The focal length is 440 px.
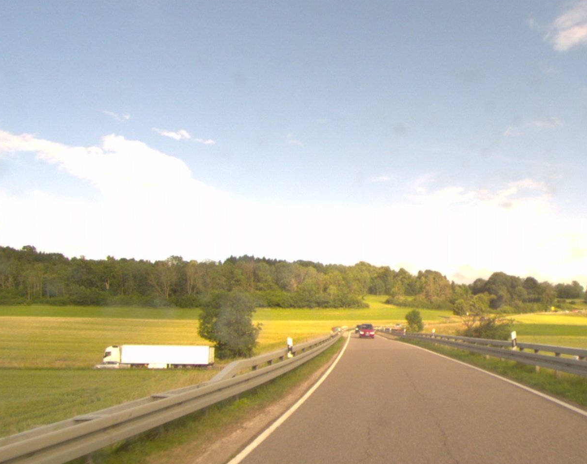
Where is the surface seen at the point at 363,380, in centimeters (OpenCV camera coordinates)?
(201, 423, 1245)

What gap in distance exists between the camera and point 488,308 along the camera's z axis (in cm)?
4802

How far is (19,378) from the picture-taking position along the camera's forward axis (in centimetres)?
5856

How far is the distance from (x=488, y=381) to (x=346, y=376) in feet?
15.1

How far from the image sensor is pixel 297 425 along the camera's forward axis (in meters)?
7.30

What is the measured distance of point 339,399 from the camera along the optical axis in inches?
376

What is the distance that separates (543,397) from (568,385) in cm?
76

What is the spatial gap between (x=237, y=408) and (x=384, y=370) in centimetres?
759

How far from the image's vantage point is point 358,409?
831cm

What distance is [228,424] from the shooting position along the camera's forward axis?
7584 millimetres

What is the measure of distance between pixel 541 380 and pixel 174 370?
6153 cm

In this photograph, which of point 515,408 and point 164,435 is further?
point 515,408

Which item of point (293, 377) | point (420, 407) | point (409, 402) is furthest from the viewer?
point (293, 377)

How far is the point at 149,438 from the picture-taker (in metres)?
5.30

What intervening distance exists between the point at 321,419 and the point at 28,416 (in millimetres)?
33654

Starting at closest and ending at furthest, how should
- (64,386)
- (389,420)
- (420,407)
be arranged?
(389,420)
(420,407)
(64,386)

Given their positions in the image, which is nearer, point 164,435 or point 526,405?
point 164,435

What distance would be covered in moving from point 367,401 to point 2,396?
4714 cm

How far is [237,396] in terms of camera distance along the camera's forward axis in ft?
25.6

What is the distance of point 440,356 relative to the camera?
21.3 m

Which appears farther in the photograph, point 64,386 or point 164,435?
point 64,386

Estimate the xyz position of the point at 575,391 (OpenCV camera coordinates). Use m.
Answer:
(5.71, 3.09, 7.62)

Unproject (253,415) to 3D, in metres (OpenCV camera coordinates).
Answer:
(-0.73, 3.39, 8.33)
